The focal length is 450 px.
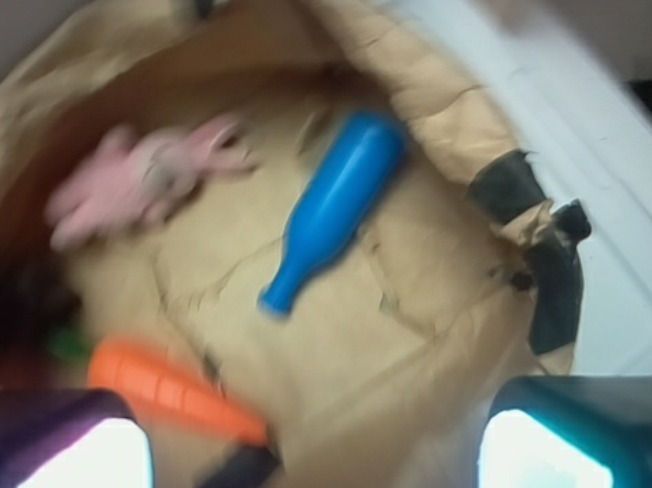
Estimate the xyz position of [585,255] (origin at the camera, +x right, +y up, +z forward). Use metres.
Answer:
(0.130, -0.006, 0.229)

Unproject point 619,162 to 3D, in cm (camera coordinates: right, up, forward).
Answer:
(15.2, 4.2, 23.5)

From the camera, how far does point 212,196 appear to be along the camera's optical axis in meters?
0.256

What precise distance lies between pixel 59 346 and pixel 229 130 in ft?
0.488

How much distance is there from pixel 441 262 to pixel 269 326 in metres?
0.096

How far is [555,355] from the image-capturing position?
127 mm

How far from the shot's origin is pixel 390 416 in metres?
0.220

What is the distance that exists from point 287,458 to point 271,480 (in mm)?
13

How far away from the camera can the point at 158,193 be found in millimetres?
242

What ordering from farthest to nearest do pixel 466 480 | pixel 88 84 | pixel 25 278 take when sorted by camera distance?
pixel 25 278 > pixel 88 84 > pixel 466 480

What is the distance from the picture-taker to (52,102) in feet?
0.571

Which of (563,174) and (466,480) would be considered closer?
(466,480)

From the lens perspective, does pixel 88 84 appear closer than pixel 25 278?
Yes

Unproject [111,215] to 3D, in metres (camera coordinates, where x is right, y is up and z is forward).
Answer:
(-0.115, 0.015, 0.235)

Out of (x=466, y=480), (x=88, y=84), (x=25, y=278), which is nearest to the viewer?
(x=466, y=480)

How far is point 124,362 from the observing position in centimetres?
22.0

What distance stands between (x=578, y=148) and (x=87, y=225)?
0.260 m

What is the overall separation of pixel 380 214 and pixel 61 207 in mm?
169

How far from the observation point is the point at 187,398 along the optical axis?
0.214 metres

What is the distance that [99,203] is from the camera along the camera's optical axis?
0.231 meters

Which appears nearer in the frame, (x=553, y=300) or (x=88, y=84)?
(x=553, y=300)

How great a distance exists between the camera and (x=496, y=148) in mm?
151

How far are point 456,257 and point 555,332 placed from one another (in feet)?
0.359
